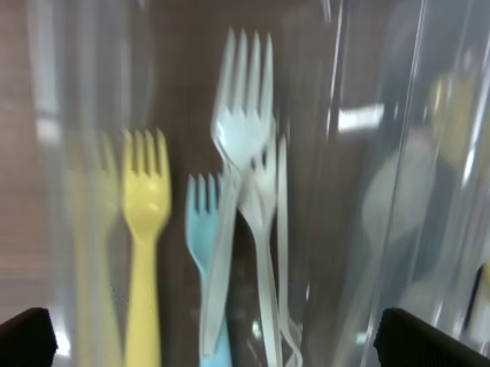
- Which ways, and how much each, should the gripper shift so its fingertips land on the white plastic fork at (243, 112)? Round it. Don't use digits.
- Right: one centimetre, up: two centimetres and forward: thirteen centimetres
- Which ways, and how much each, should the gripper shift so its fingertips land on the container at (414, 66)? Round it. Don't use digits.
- Right: eleven centimetres, up: five centimetres and forward: fourteen centimetres
